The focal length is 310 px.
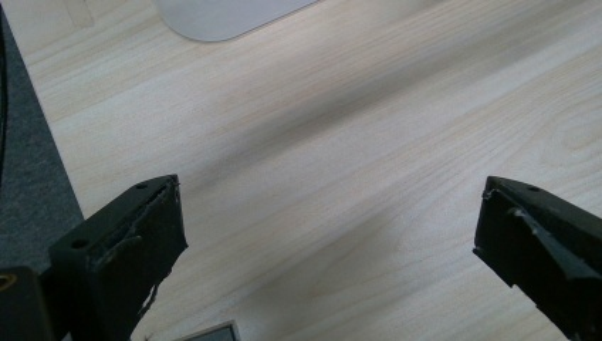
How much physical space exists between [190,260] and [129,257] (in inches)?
2.57

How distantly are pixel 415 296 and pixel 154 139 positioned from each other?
0.437 feet

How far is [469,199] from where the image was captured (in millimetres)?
138

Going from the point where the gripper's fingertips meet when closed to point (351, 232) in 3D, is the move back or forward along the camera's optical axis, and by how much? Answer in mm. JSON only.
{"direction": "forward", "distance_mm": 20}

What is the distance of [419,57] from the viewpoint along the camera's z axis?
0.491ft

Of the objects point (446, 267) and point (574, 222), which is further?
point (446, 267)

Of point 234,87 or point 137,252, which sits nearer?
point 137,252

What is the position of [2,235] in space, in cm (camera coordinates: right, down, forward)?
(-70.5, 15.2, 72.3)

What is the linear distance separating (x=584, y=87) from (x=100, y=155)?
0.231 meters

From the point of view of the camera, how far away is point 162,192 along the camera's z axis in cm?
8.3

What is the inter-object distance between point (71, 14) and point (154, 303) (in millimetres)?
142

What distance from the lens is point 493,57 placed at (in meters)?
0.151

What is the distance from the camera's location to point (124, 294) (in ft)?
0.217

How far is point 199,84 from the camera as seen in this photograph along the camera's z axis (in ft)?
0.473

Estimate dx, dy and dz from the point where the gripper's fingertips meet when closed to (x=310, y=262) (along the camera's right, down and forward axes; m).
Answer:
(-0.006, 0.031, 0.018)

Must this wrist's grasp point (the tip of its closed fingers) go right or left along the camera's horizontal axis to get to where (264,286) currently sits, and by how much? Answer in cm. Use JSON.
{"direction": "left", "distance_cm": 2.5}

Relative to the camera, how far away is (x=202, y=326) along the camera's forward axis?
0.412 ft

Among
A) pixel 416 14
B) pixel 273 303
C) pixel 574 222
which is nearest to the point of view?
pixel 574 222

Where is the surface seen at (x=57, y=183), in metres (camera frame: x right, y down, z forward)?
(-0.596, 0.032, 0.747)

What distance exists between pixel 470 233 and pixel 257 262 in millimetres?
94

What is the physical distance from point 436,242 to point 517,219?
2.47 inches

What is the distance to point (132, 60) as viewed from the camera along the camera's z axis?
145 millimetres

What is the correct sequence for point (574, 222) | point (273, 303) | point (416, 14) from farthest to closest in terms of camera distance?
point (416, 14)
point (273, 303)
point (574, 222)

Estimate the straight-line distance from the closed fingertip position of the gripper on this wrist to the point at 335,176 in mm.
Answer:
26

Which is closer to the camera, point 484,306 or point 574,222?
point 574,222

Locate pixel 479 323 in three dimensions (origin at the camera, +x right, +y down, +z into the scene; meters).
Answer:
(0.075, 0.064, 0.129)

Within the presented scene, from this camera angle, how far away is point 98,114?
0.140 m
